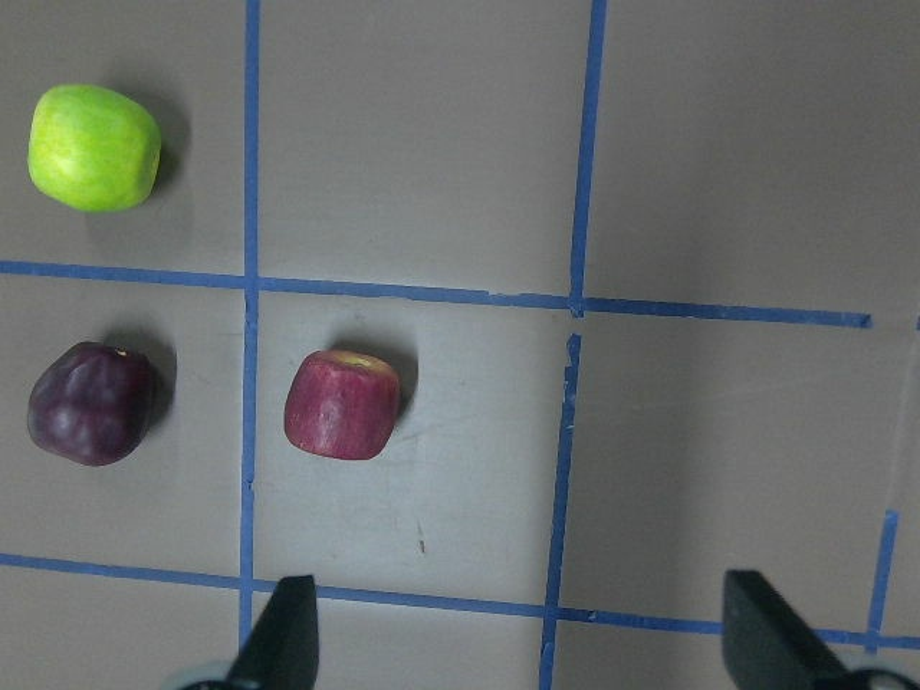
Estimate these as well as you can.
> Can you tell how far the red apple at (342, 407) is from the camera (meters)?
0.431
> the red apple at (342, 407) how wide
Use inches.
2.9
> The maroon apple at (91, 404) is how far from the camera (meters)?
0.453
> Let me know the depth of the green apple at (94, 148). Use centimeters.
41.9
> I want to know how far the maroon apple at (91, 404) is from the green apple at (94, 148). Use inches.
6.6
